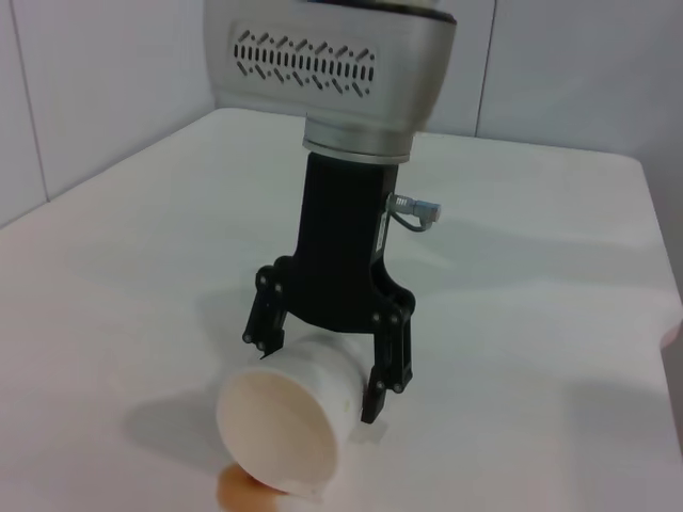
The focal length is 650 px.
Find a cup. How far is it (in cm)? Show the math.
Location: (283, 428)
Endpoints: (256, 479), (320, 335)
Apparent span = sqrt((320 - 256)^2 + (479 - 335)^2) = 158 px
Real span ≈ 8.1 cm
Distance from the camera = focal length * real span / apparent span = 650 * 8.1 / 158 = 33.3 cm
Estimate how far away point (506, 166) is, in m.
0.797
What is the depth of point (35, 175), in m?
0.620
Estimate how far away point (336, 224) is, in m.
0.317
